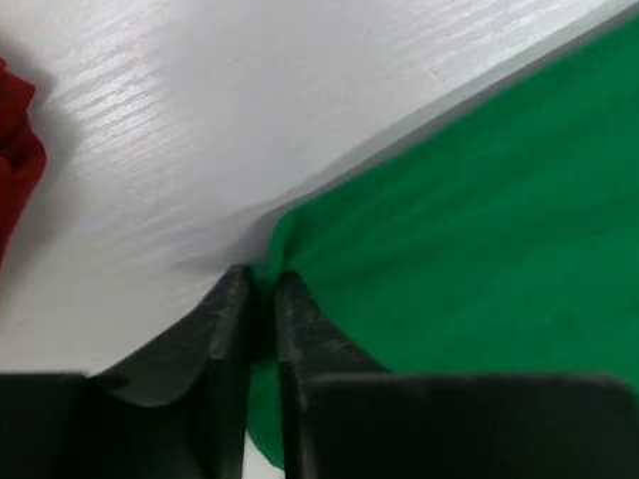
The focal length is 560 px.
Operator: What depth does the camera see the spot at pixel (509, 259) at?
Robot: Approx. 159 millimetres.
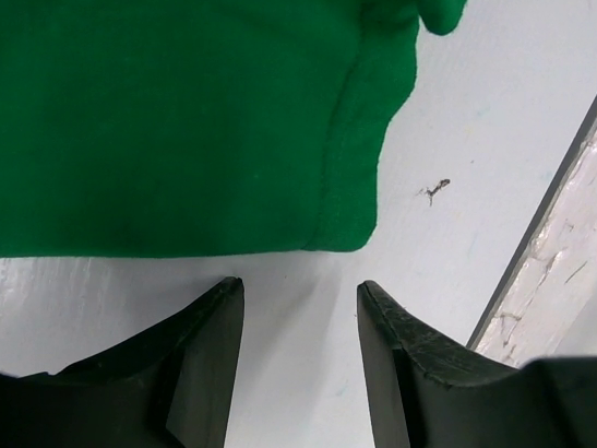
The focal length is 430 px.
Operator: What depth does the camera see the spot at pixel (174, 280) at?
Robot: Approx. 141 millimetres.
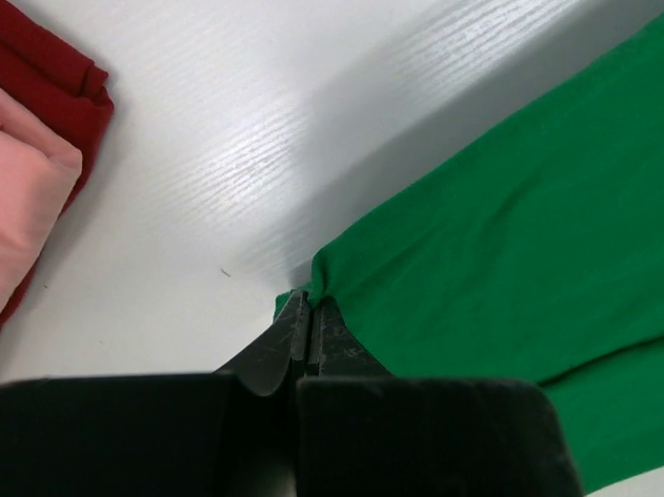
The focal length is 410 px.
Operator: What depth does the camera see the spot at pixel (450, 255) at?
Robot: Approx. 216 millimetres.
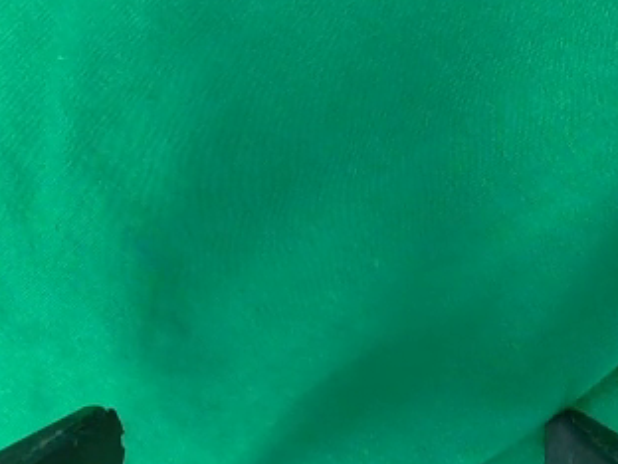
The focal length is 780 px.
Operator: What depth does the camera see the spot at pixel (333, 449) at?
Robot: Approx. 160 millimetres.
